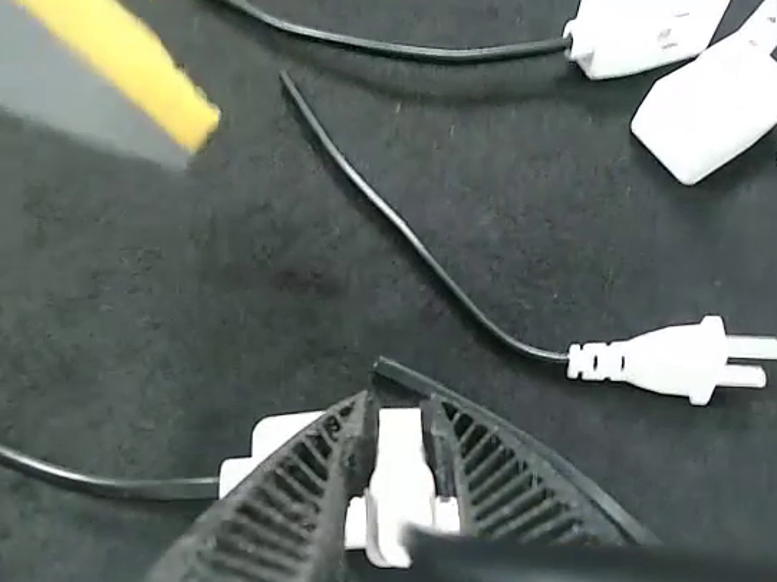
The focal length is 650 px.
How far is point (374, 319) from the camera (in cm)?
17.8
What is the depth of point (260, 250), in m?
0.182
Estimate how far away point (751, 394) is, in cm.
18.3
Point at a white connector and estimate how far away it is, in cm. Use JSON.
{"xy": [681, 359], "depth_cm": 16.8}
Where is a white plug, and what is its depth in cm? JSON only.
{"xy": [704, 115], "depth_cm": 20.1}
